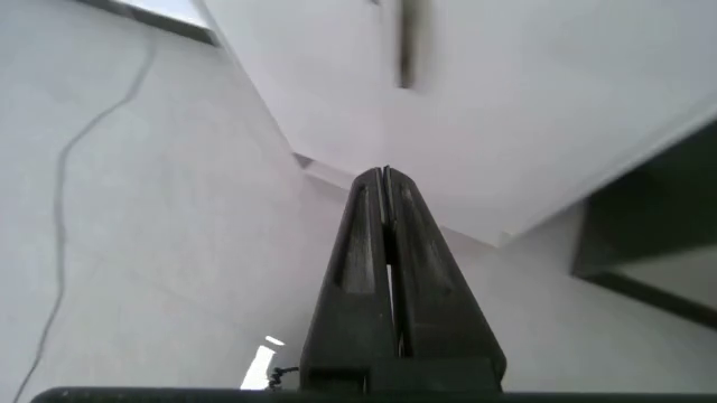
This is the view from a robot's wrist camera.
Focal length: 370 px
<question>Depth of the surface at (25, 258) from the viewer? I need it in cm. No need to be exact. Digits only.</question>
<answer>101</answer>
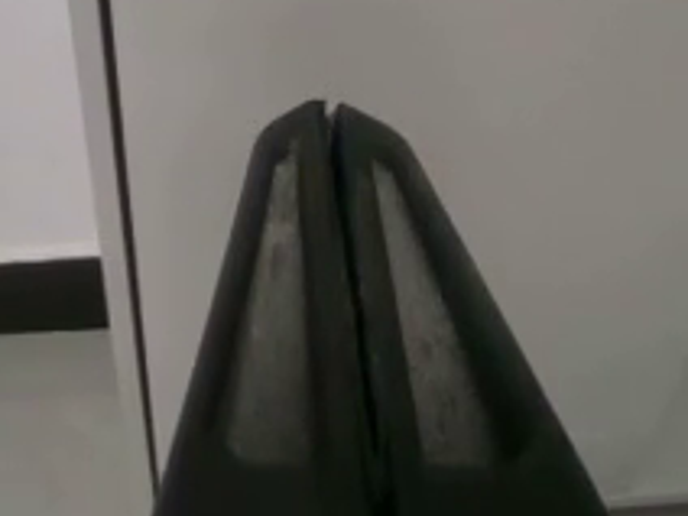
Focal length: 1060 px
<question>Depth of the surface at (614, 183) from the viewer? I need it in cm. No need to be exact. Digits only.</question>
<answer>39</answer>
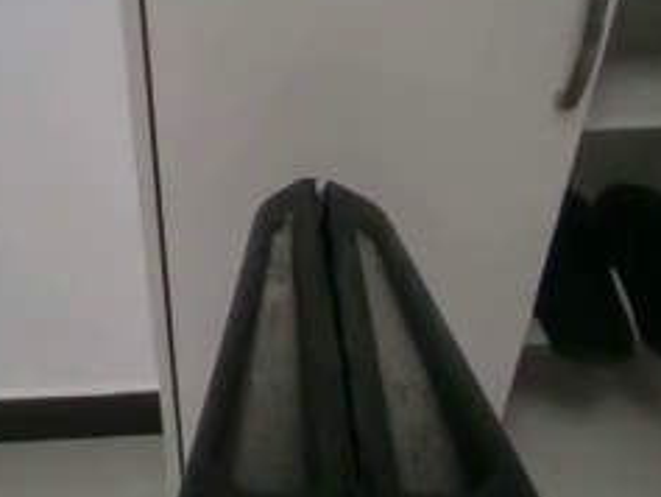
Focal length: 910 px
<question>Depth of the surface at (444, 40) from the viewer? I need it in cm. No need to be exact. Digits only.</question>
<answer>46</answer>
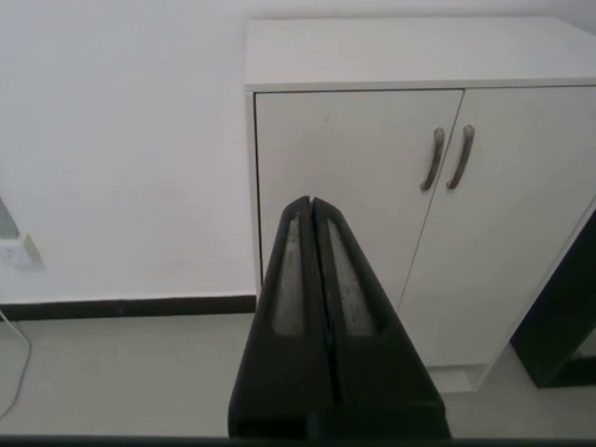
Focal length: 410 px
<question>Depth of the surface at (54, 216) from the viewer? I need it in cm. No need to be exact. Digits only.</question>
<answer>84</answer>
